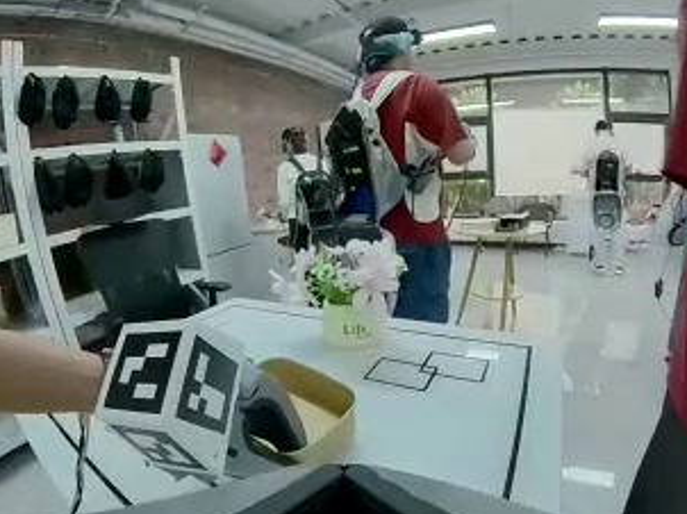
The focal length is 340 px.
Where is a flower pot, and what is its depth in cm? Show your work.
Location: (349, 328)
Opposite edges: (324, 325), (385, 325)
Span in the image = 385 - 324 = 61 px
True span ≈ 10.7 cm
Depth = focal length × true span / span in the image = 340 × 10.7 / 61 = 59.6 cm
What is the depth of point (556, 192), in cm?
442.0
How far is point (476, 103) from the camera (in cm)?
444.2
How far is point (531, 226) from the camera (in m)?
2.151
